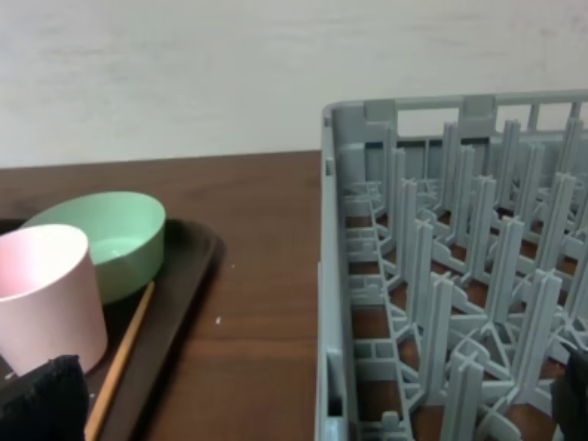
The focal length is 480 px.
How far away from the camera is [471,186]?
42.1cm

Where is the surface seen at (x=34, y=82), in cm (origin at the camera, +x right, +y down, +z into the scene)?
(-31.4, -16.8, 59.5)

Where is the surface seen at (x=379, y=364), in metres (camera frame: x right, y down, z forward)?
(0.054, 0.091, 0.301)

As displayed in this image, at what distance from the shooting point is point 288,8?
0.540 meters

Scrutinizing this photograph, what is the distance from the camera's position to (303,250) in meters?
0.428

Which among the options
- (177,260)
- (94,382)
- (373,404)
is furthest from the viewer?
(177,260)

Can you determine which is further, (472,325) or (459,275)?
(459,275)

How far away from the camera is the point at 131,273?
36.3 centimetres

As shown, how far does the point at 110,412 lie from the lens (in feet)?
0.949

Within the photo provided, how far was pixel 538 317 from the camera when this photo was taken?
23.7 cm

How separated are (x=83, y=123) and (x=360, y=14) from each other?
366 millimetres

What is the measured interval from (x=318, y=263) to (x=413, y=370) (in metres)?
0.132

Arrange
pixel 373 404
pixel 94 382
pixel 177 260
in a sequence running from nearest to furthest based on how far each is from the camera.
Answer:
pixel 373 404 < pixel 94 382 < pixel 177 260

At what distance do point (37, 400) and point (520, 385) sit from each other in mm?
249

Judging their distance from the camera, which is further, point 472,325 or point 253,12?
point 253,12

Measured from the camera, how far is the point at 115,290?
35.9cm

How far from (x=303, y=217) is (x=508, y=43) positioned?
32.4 cm

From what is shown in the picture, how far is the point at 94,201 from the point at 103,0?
10.09 inches

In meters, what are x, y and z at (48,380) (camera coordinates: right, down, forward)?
(-0.043, 0.028, 0.087)

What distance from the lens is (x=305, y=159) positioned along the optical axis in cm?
59.7

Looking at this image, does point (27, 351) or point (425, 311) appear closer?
point (27, 351)

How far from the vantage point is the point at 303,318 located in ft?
1.153

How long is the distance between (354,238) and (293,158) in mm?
206
